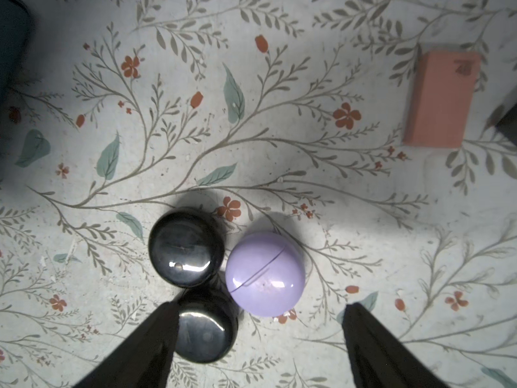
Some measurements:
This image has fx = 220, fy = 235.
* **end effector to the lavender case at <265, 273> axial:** 3.0 centimetres
